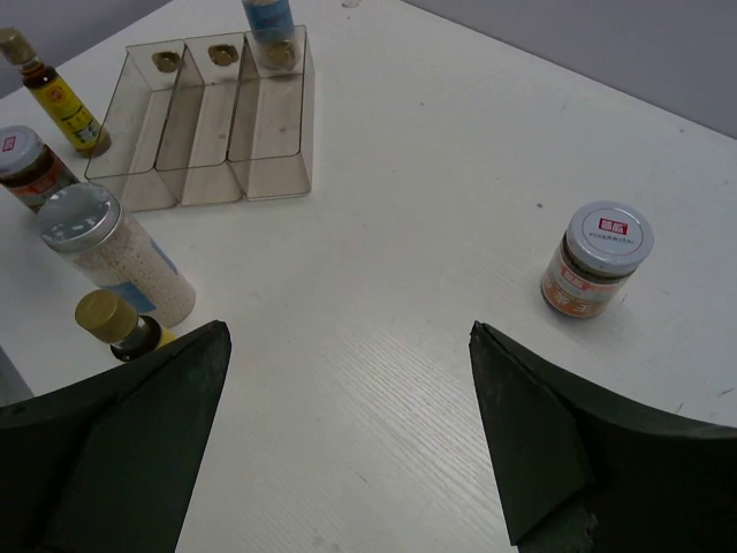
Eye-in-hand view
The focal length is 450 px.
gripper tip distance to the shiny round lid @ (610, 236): 27.3 cm
